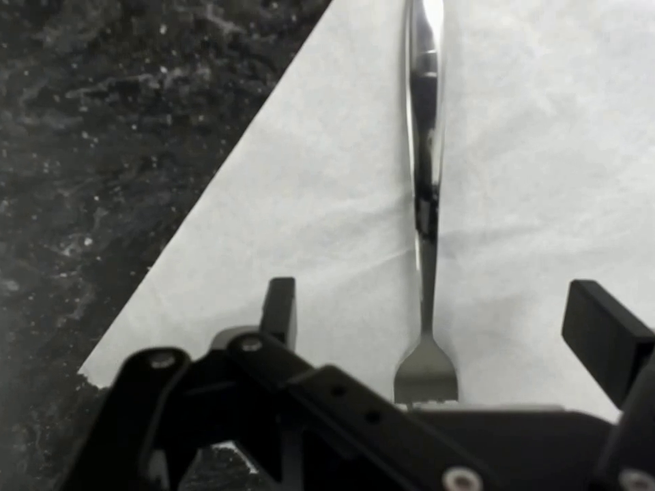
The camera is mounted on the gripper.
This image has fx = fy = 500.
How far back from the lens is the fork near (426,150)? Approximately 166 mm.
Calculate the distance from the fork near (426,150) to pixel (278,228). Approximately 59 mm.
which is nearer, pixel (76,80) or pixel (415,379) Pixel (76,80), by the look of it.
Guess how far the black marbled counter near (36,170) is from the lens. The camera is 178 mm from the black marbled counter near (36,170).
